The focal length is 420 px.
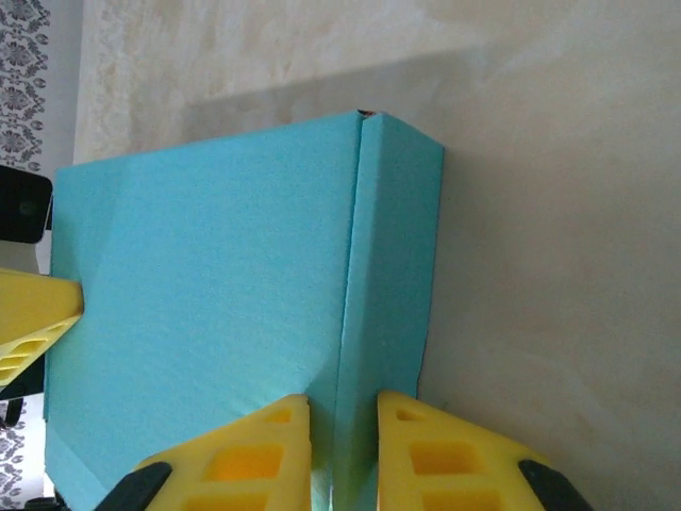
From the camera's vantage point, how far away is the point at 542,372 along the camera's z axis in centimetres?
8.1

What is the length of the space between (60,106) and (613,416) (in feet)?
2.464

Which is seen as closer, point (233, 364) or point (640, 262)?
point (640, 262)

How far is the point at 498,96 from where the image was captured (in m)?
0.090

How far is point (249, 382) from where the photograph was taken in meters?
0.103

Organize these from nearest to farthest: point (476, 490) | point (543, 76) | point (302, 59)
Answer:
point (476, 490), point (543, 76), point (302, 59)

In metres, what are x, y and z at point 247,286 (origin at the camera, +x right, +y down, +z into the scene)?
(-0.023, 0.007, 0.104)

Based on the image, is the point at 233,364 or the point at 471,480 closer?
the point at 471,480

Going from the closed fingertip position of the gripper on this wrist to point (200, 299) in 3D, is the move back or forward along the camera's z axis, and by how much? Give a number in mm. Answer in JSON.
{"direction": "forward", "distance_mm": 24}

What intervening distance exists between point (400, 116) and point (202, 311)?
0.076 m

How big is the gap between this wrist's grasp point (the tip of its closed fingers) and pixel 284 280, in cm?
3.4

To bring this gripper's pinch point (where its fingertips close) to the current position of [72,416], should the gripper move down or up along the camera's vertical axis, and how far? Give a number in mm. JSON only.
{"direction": "down", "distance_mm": 34}

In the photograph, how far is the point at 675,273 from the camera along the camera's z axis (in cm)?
6.6

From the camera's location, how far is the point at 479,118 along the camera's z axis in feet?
0.308

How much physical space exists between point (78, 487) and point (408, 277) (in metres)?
0.181

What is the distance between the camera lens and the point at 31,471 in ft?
2.267

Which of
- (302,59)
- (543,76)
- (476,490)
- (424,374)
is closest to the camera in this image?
(476,490)

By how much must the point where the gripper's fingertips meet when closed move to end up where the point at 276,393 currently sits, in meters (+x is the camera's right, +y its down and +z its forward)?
(-0.015, -0.005, 0.003)

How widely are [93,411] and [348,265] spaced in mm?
146

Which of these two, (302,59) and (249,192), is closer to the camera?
(249,192)

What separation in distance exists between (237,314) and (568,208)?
78 millimetres

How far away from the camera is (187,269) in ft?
0.401

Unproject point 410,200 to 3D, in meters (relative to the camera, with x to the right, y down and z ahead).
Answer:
(0.015, -0.013, 0.091)

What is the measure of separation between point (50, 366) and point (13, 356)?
0.032 metres

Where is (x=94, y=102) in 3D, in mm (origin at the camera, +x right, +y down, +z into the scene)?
(-281, -179, 472)

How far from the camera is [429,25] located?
4.16 inches

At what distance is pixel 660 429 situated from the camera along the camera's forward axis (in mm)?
67
